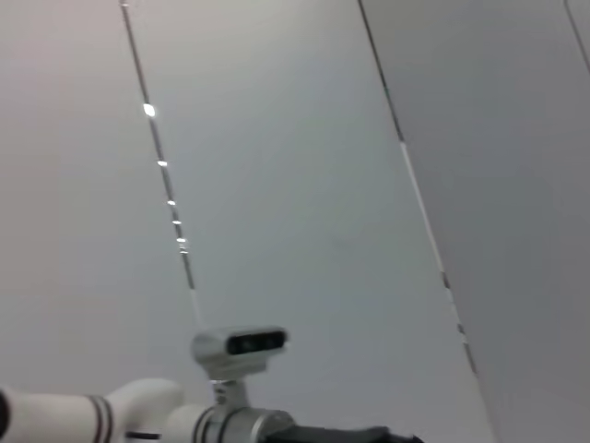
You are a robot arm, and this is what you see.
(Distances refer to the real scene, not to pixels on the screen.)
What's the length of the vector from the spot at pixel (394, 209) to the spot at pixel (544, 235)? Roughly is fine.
The distance is about 24 centimeters.
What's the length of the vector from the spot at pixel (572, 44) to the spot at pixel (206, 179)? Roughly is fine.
The distance is about 61 centimeters.
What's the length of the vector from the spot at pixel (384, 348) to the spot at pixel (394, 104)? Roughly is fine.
The distance is about 44 centimeters.
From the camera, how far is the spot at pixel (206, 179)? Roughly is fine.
It's roughly 89 centimeters from the lens.
